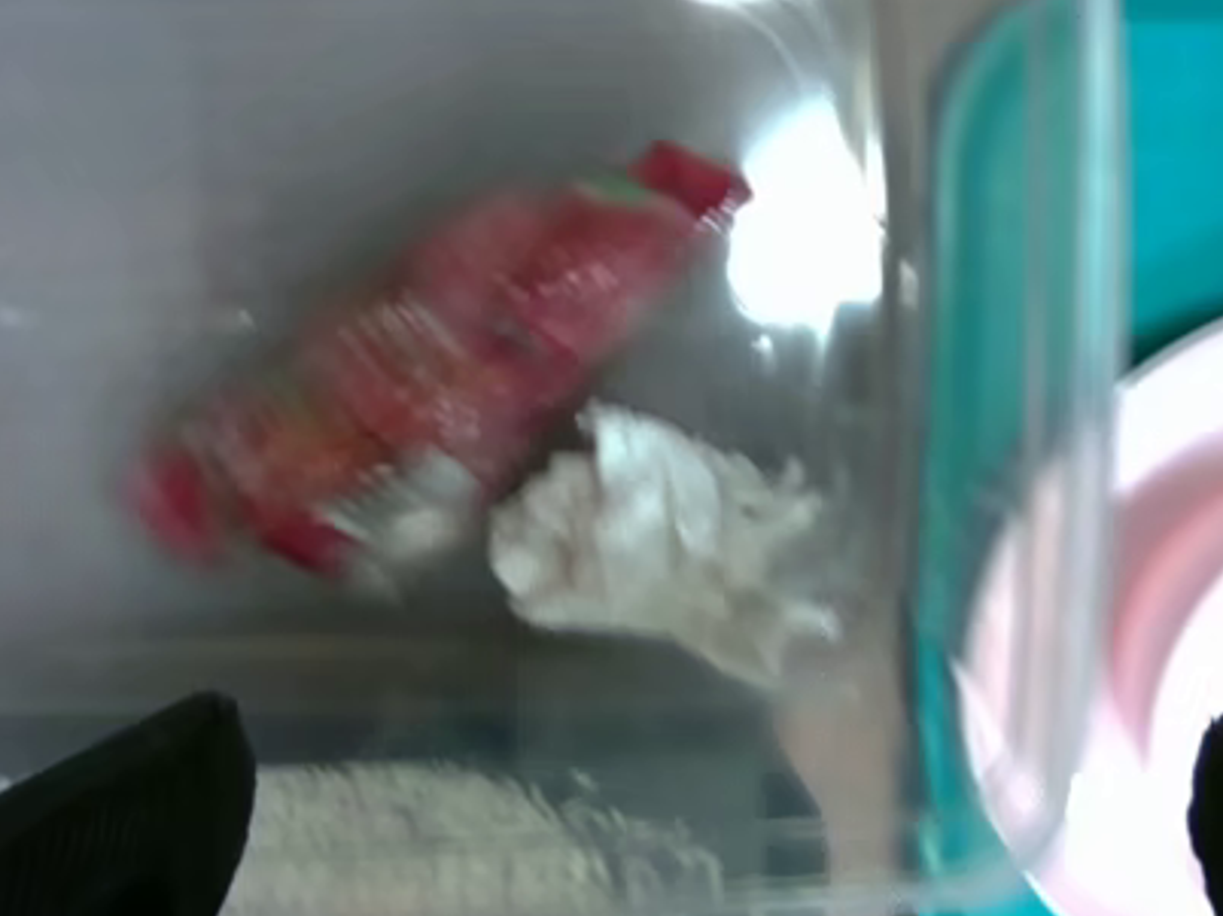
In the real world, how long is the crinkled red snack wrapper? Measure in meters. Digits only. 0.161
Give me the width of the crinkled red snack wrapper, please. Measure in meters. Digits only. 0.057
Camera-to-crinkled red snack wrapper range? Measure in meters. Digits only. 0.222
